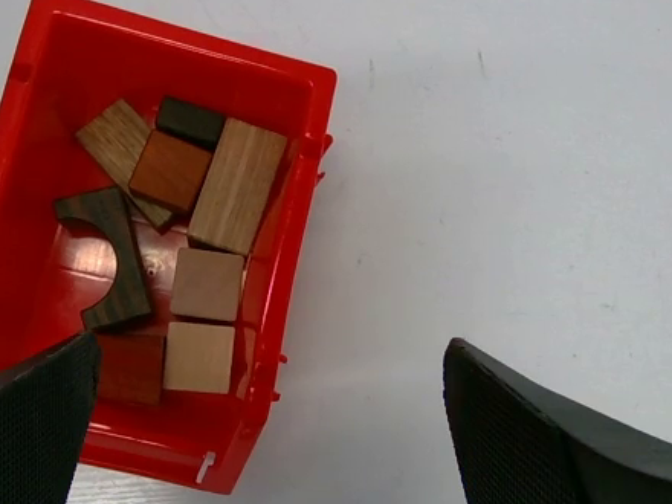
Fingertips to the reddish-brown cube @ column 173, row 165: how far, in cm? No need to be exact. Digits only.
15
